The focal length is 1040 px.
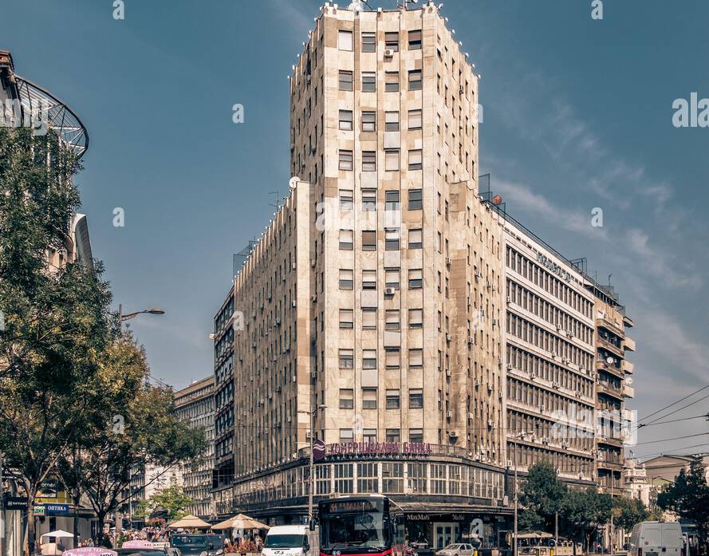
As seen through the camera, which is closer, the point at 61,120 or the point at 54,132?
the point at 54,132

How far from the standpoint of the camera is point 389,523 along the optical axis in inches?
1551

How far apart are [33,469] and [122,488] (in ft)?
75.3

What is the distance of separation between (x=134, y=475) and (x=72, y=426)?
2384 cm

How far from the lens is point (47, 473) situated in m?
43.0

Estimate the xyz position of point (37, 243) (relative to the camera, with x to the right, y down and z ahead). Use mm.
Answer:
(-7990, -868, 26161)

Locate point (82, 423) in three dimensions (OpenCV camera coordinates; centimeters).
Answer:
(-1120, 600, 4285)

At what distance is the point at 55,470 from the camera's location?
53.5m

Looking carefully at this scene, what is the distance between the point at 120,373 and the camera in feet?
139

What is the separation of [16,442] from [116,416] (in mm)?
6512

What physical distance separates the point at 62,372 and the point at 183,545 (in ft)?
64.8

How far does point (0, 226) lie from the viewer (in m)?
26.0

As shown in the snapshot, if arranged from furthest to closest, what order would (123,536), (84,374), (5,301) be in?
(123,536) → (84,374) → (5,301)

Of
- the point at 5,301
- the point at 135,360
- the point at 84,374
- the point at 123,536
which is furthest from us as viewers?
the point at 123,536

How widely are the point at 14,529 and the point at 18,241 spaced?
1861 inches

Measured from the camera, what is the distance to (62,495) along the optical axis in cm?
7835

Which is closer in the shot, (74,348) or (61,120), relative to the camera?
(74,348)

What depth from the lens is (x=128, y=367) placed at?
45.9 meters

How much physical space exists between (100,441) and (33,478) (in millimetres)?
7791

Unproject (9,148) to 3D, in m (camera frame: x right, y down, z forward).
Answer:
(-8.67, -3.24, 25.97)

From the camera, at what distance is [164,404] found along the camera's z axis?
60.4 meters

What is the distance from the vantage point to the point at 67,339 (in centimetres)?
2864

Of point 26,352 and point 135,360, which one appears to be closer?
point 26,352
